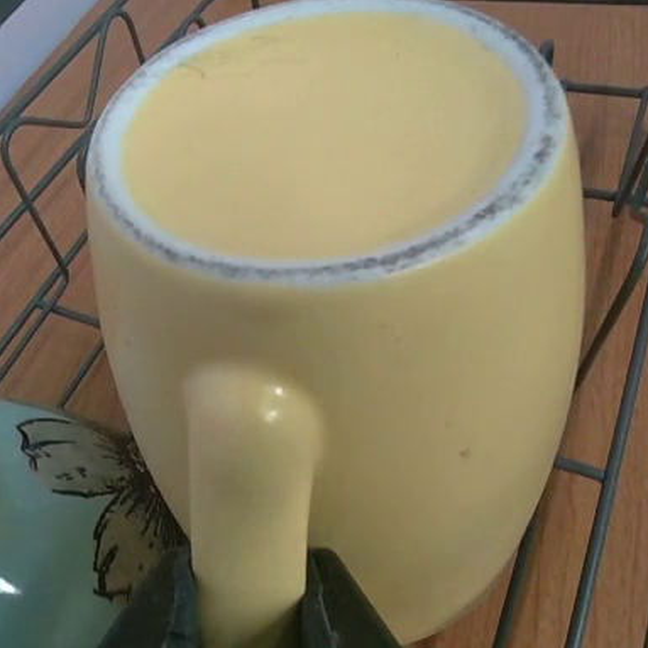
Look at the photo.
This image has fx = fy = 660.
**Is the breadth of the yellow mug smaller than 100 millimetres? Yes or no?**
yes

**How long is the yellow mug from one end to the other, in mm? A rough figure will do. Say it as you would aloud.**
one hundred five millimetres

